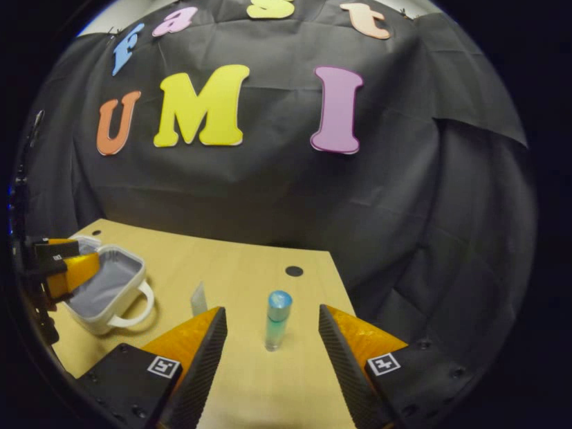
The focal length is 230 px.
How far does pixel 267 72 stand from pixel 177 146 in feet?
1.405

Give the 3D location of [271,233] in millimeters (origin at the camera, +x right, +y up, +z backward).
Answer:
(-51, -76, -815)

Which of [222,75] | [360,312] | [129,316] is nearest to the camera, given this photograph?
[129,316]

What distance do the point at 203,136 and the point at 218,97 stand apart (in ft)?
0.542

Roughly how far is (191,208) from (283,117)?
1.583ft

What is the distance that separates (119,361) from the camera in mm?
52

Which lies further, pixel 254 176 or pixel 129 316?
pixel 254 176

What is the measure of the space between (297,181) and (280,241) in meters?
0.256

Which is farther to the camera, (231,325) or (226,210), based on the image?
(226,210)

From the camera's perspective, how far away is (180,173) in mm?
735

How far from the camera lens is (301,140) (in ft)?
2.326

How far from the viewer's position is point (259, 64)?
62.4 centimetres

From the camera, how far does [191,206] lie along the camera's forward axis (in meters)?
0.777

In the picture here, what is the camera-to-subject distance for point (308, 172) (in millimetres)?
743

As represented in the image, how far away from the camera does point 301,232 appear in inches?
32.03

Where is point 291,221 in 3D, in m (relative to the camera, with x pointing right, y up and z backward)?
(0.020, -0.027, -0.799)

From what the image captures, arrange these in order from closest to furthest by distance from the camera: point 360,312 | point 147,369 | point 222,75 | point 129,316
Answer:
point 147,369 → point 129,316 → point 222,75 → point 360,312

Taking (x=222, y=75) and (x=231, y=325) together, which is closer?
(x=231, y=325)

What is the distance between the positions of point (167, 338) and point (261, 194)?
693 millimetres

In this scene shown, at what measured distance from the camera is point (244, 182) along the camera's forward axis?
0.749 m

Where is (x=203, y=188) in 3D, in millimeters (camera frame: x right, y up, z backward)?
(-284, 108, -755)

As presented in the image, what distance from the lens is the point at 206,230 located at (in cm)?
81.0

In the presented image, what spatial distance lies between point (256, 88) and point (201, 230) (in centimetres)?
60.9
